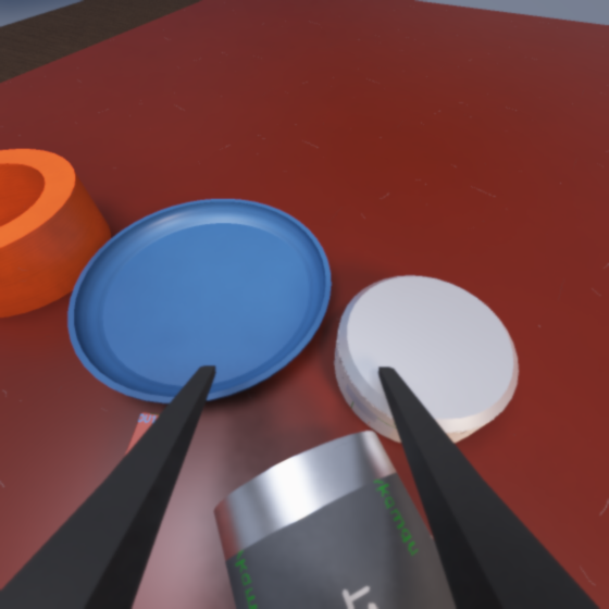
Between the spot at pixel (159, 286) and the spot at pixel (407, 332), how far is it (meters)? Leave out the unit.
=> 0.158
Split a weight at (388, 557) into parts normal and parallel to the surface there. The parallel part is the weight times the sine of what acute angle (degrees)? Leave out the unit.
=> 21
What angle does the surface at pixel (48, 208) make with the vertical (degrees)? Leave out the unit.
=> 90
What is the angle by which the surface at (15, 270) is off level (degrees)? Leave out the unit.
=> 90
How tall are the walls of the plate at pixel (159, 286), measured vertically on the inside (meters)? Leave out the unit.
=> 0.012
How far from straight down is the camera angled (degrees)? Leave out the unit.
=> 36
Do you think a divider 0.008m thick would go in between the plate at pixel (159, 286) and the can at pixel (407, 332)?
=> Yes
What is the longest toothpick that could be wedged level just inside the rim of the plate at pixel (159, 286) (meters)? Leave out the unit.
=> 0.151
